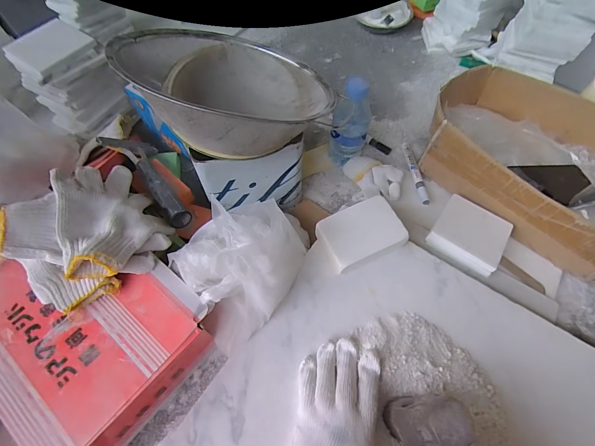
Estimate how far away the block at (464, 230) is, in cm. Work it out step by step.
Opposite edges: (436, 221), (502, 257)
Physical span across the line of sight ≈ 11.6 cm
Span in pixels = √((502 - 436)² + (257 - 221)²) = 75 px
Focal length ≈ 330 px
Depth = focal length × physical span / span in pixels = 330 × 11.6 / 75 = 51.0 cm
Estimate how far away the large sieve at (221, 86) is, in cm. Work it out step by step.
Opposite edges: (109, 64), (332, 128)
Physical span across the line of sight ≈ 28.2 cm
Span in pixels = √((332 - 109)² + (128 - 64)²) = 232 px
Depth = focal length × physical span / span in pixels = 330 × 28.2 / 232 = 40.1 cm
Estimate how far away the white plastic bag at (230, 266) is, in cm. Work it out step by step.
Opposite edges: (291, 215), (207, 328)
Physical span across the line of sight ≈ 17.4 cm
Span in pixels = √((291 - 207)² + (328 - 215)²) = 141 px
Depth = focal length × physical span / span in pixels = 330 × 17.4 / 141 = 40.7 cm
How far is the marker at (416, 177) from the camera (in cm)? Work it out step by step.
Opposite edges: (405, 143), (427, 204)
Physical span across the line of sight ≈ 11.7 cm
Span in pixels = √((427 - 405)² + (204 - 143)²) = 65 px
Depth = focal length × physical span / span in pixels = 330 × 11.7 / 65 = 59.4 cm
